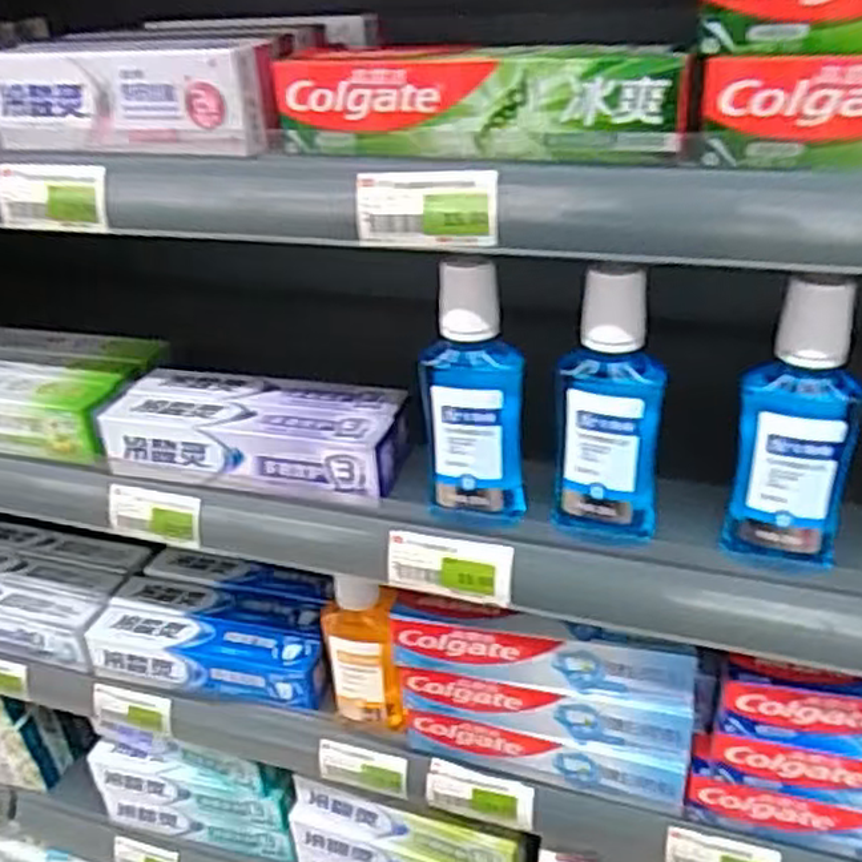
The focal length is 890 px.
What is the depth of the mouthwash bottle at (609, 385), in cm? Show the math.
Edges: (620, 266), (599, 536)
Real size ≈ 16.9 cm
Apparent size = √((620 − 599)² + (536 − 266)²) = 271 px
Depth = focal length × real size / apparent size = 890 × 16.9 / 271 = 55.5 cm
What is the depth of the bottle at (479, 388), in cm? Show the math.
Edges: (471, 259), (472, 514)
Real size ≈ 16.6 cm
Apparent size = √((472 − 471)² + (514 − 259)²) = 255 px
Depth = focal length × real size / apparent size = 890 × 16.6 / 255 = 57.9 cm
